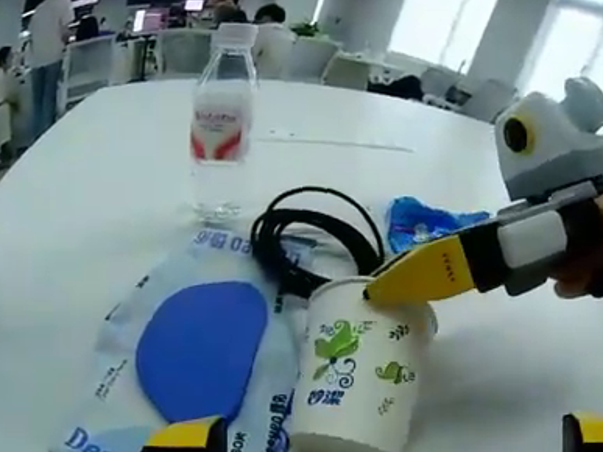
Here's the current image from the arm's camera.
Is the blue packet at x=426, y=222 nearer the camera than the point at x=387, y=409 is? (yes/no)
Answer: No
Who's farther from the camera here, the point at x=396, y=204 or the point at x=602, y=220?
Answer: point at x=396, y=204
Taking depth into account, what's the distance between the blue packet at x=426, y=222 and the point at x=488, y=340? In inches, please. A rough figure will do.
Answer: 6
